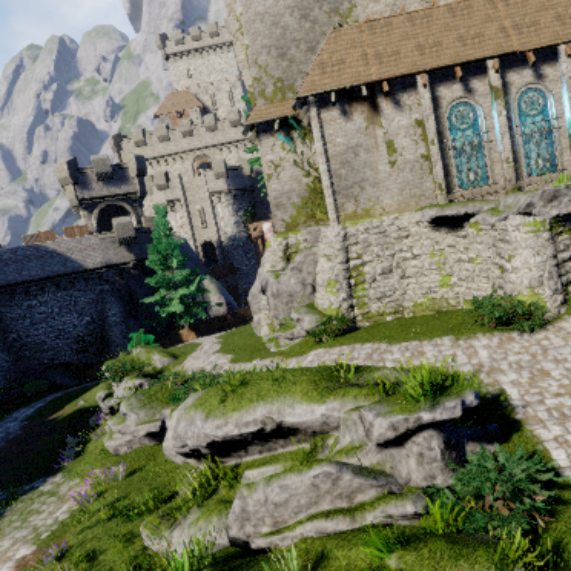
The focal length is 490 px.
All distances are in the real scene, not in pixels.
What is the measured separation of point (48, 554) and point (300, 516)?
29.3 ft

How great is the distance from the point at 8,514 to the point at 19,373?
23.3 metres

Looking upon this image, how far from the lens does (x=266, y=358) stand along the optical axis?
68.7 ft

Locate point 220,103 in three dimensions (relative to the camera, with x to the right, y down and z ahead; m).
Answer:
(-9.04, -26.46, 72.64)

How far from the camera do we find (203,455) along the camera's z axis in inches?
556

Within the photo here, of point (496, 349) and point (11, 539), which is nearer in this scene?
point (496, 349)

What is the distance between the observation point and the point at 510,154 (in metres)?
19.9

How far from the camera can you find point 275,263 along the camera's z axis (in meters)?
24.7

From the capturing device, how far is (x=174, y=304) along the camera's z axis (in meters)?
36.8

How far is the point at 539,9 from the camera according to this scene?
1989cm

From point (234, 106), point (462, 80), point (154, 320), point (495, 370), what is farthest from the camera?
point (234, 106)

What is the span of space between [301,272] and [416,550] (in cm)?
1735

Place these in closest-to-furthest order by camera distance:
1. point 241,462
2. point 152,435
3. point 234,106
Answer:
point 241,462
point 152,435
point 234,106

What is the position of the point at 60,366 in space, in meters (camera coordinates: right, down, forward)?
(-16.59, 6.04, 39.42)

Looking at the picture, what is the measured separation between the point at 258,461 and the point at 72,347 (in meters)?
31.8

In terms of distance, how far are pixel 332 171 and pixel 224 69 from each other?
57.6 m

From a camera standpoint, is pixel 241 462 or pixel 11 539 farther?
pixel 11 539

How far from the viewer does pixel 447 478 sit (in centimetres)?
835

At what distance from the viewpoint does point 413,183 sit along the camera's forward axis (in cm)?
2113

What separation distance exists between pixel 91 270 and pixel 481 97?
31504mm

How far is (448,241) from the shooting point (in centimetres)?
1975

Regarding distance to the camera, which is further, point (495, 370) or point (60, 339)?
point (60, 339)

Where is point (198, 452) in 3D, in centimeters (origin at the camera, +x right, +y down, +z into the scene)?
(-229, 459, 1401)
